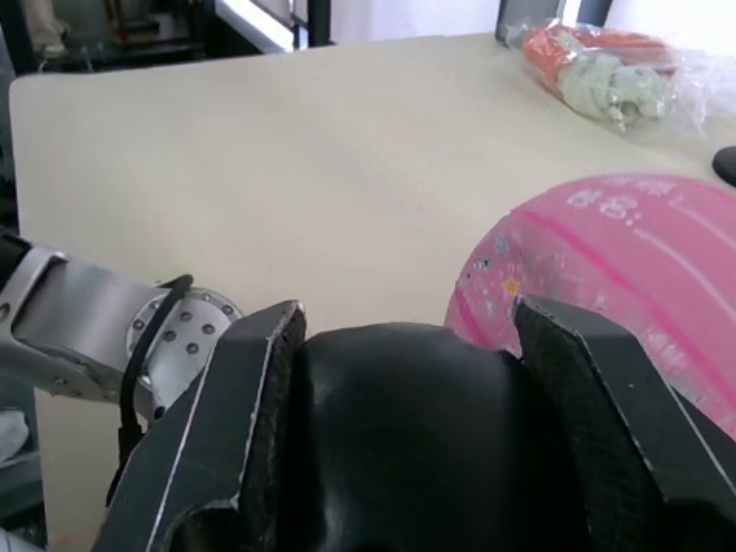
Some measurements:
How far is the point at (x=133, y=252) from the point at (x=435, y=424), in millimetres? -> 453 mm
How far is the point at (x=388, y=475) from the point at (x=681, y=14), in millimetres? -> 1069 mm
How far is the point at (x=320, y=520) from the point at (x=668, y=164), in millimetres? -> 688 mm
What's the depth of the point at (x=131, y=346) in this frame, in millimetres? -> 283 mm
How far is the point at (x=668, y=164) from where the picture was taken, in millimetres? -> 652 mm
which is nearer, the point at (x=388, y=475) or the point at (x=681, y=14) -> the point at (x=388, y=475)
